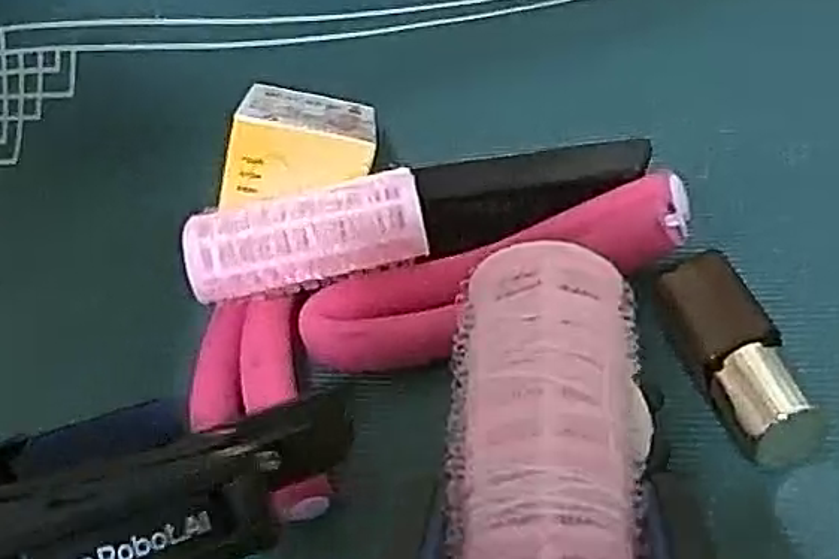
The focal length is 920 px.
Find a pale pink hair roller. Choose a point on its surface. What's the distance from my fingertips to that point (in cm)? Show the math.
Where the fingertips would meet: at (548, 522), depth ≈ 12.9 cm
Pale pink hair roller: at (548, 522), depth ≈ 10.7 cm
Ahead = object depth − fingertip depth = 10.7 − 12.9 = -2.2 cm
Right of the fingertips ≈ 0.0 cm
Down from the fingertips ≈ -0.6 cm
Total distance = √(ahead² + right² + down²) = √((-2.2)² + 0.0² + (-0.6)²) = 2.3 cm
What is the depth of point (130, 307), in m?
0.339
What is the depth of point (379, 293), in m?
0.264
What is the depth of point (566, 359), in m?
0.123
